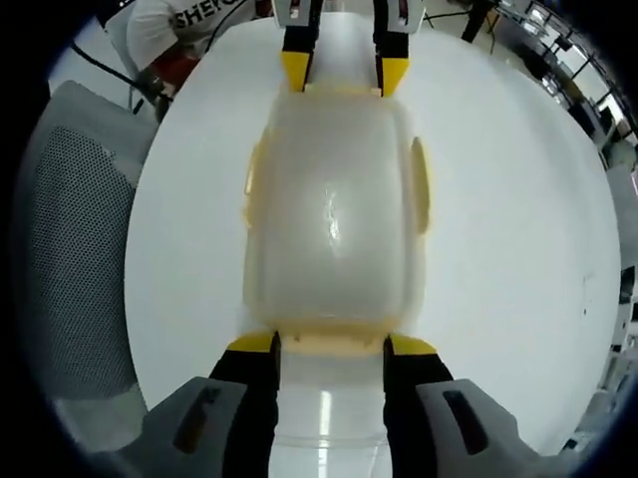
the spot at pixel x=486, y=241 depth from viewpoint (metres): 0.13
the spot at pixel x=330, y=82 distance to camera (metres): 0.15
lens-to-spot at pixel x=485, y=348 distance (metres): 0.12
